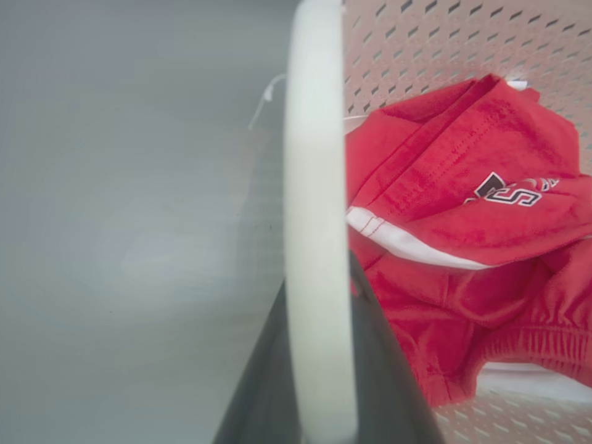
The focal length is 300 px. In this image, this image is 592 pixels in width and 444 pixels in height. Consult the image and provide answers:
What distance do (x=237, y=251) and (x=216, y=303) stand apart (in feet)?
0.136

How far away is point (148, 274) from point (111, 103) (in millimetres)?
130

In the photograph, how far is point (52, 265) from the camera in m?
0.221

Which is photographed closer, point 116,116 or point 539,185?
point 539,185

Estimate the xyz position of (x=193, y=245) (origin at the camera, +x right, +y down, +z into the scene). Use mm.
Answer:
(-75, 18, 234)

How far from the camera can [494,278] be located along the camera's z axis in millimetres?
154

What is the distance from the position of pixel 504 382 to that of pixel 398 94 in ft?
0.620

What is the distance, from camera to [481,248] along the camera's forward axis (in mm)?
147

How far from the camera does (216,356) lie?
22.7cm

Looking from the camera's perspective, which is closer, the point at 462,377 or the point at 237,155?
the point at 462,377

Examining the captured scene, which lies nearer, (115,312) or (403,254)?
(403,254)

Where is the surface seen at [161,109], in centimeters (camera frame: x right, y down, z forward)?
(-10.0, -8.5, 24.3)

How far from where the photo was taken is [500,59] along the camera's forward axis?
0.543 ft

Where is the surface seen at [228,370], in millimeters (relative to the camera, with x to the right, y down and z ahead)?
(-50, 112, 226)

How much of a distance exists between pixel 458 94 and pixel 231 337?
0.748ft

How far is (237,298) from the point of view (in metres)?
0.234

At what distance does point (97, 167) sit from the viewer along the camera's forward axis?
0.233 metres

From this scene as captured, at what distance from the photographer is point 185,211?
9.31 inches

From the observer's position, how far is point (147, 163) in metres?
0.237

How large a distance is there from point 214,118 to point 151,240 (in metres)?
0.104

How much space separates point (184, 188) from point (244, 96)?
0.288 feet
